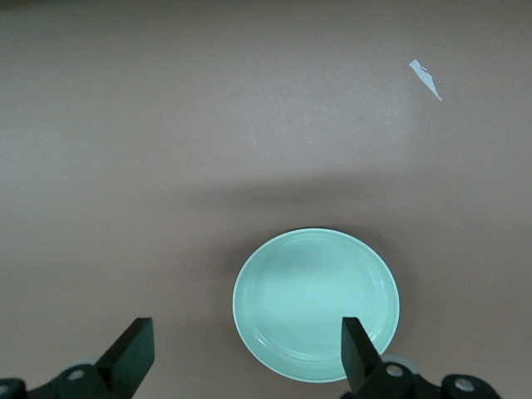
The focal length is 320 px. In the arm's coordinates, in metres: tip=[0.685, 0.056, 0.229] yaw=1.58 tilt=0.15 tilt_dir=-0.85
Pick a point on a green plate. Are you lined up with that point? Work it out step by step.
Green plate: at (316, 302)
Spot straight below the gripper: (281, 218)
Gap right in the picture ≈ 0.043 m
Gap up in the picture ≈ -0.107 m
Picture right, in the arm's axes = (cos(yaw), sin(yaw)) = (cos(1.58), sin(1.58)) = (-0.009, 1.000)
Picture up, in the arm's axes = (-sin(yaw), cos(yaw)) = (-1.000, -0.009)
Move = gap right * picture right + gap up * picture up = 0.043 * (-0.009, 1.000) + (-0.107) * (-1.000, -0.009) = (0.107, 0.044) m
Target = tip + move = (0.685, 0.056) + (0.107, 0.044) = (0.792, 0.100) m
Length of the move = sqrt(0.107^2 + 0.044^2) = 0.116 m
Lined up (within 0.02 m)? 0.116 >= 0.02, so no
